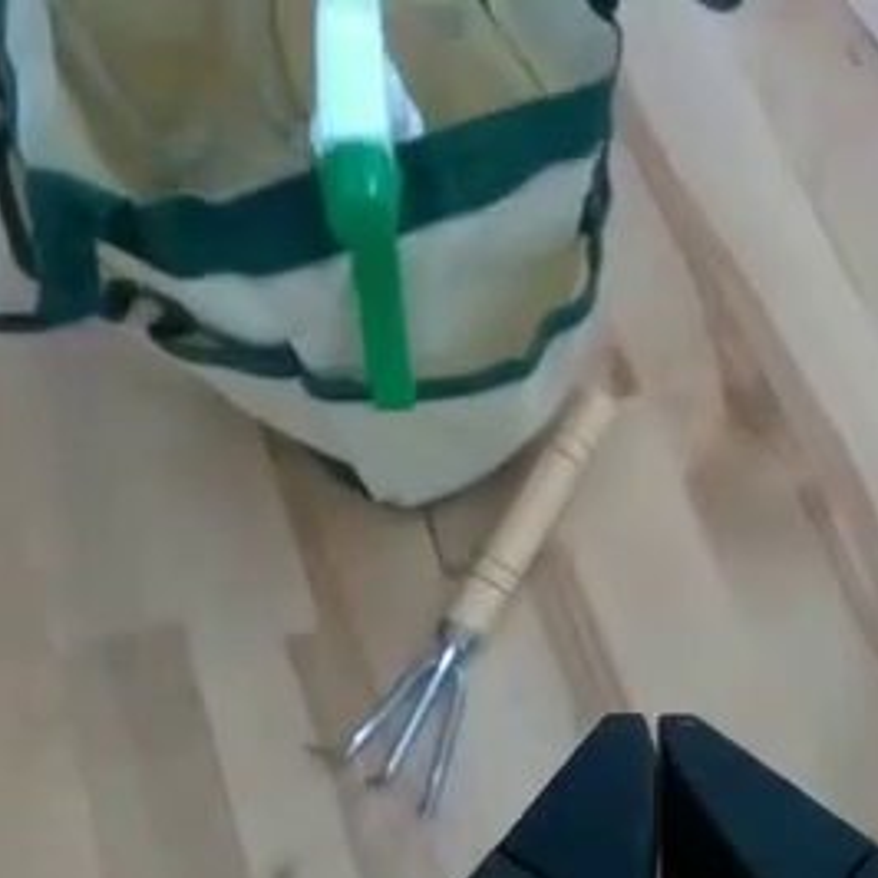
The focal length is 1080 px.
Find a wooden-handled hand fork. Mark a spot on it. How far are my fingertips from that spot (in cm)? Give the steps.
Where the fingertips would meet: at (672, 772), depth: about 10.9 cm
Wooden-handled hand fork: at (424, 694), depth: about 34.9 cm
Ahead = object depth - fingertip depth = 34.9 - 10.9 = 24.0 cm
Right of the fingertips: about -5.7 cm
Down from the fingertips: about 1.6 cm
Straight-line distance = sqrt(ahead^2 + right^2 + down^2) = sqrt(24.0^2 + (-5.7)^2 + 1.6^2) = 24.7 cm
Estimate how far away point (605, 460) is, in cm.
37.5
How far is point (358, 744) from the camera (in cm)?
34.6
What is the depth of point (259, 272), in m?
0.222
